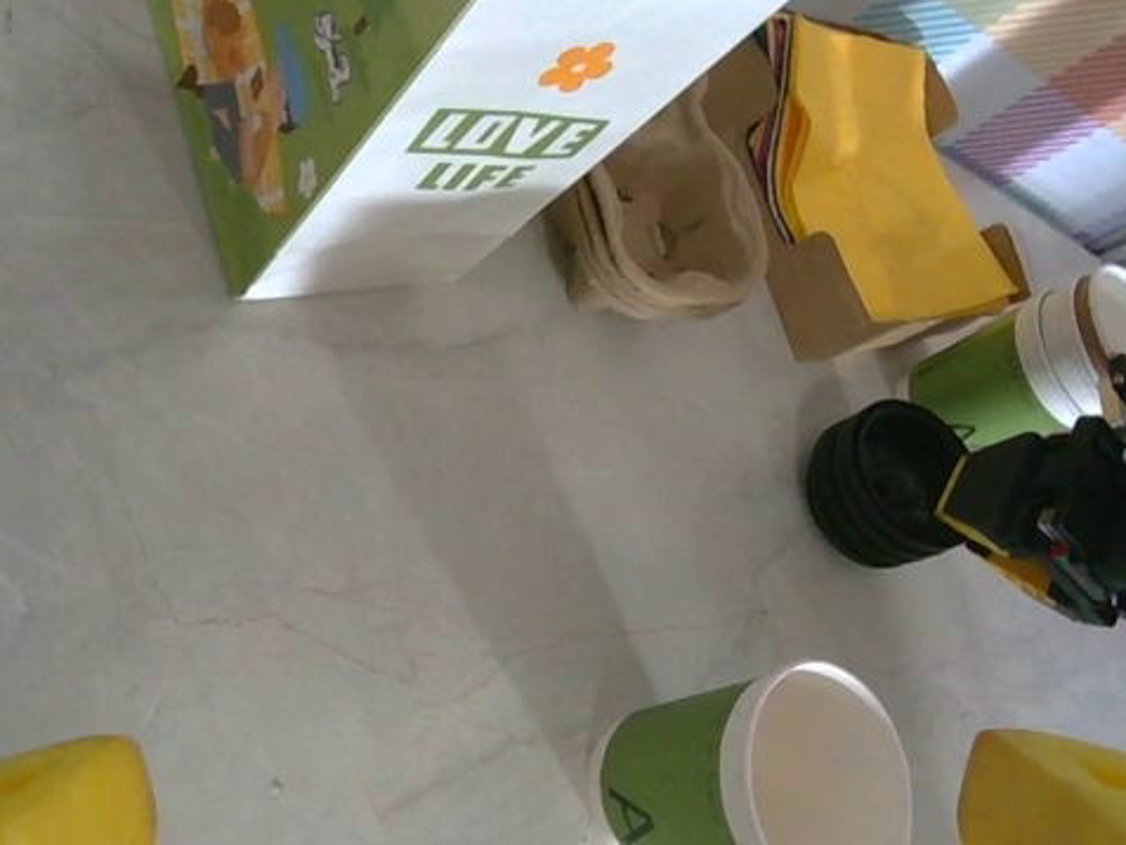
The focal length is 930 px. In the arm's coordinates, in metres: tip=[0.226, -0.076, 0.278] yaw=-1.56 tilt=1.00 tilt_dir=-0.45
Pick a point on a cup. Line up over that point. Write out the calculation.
Cup: pixel (820, 782)
Where the gripper would land: (75, 812)
Error right in the picture: about 0.262 m
Error up in the picture: about 0.012 m
Picture right, in the arm's axes = (cos(yaw), sin(yaw)) = (cos(-1.56), sin(-1.56)) = (0.011, -1.000)
Picture up, in the arm's axes = (-sin(yaw), cos(yaw)) = (1.000, 0.011)
Move = error right * picture right + error up * picture up = 0.262 * (0.011, -1.000) + 0.012 * (1.000, 0.011) = (0.015, -0.262) m
Goal = tip + move = (0.226, -0.076) + (0.015, -0.262) = (0.241, -0.338) m
Distance to move = sqrt(0.015^2 + (-0.262)^2) = 0.262 m
Already lined up (within 0.02 m)? 0.262 >= 0.02, so no
